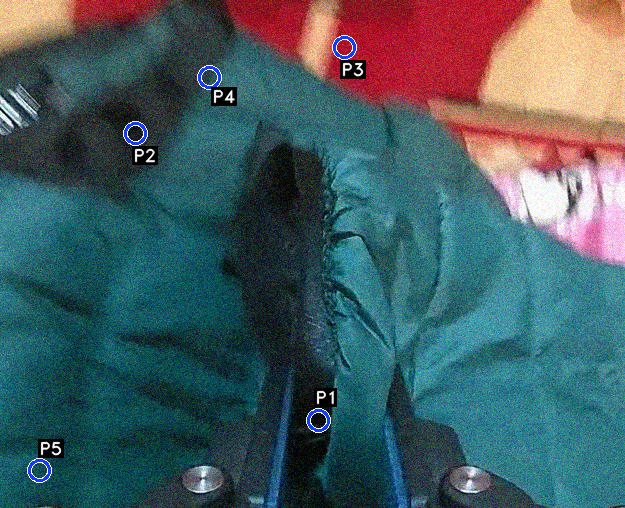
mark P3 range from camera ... 25 cm.
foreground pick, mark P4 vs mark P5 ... Mark P5.
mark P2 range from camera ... 19 cm.
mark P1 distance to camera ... 11 cm.
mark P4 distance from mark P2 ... 4 cm.
